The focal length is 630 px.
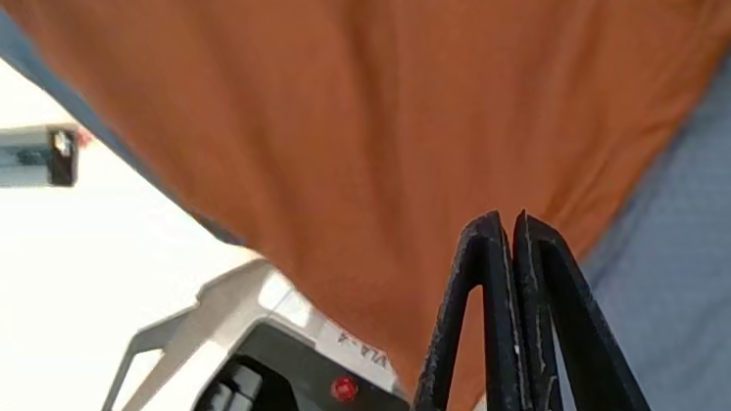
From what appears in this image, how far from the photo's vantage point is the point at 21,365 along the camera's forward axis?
1.260 metres

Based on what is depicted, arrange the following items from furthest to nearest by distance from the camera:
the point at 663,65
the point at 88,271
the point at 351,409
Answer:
the point at 88,271, the point at 351,409, the point at 663,65

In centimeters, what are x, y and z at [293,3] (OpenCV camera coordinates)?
(-3.9, -11.2, 36.9)

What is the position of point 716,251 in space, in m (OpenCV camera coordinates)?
(0.169, 0.022, 0.282)

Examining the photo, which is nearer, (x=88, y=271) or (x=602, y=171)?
(x=602, y=171)

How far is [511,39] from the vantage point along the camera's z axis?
1.043ft

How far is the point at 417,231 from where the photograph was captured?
13.97 inches

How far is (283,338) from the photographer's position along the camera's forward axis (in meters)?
0.763

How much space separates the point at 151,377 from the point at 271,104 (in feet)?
1.881

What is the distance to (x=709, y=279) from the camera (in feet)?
0.929

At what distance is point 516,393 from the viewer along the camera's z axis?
8.5cm

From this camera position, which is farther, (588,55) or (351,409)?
(351,409)

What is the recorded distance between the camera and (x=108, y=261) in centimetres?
120.3

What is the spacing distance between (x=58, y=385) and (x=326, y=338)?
2.398 ft

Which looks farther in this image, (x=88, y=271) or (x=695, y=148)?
(x=88, y=271)

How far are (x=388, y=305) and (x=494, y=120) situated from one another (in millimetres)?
120

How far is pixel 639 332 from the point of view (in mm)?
297

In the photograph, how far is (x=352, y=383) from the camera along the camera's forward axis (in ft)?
2.363

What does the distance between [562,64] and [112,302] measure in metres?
1.075

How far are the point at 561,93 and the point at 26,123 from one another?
1.244 metres

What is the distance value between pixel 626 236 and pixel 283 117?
0.203 meters

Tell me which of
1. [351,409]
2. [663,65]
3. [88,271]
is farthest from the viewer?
[88,271]

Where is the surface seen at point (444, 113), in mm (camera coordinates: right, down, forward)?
(43, -49, 339)
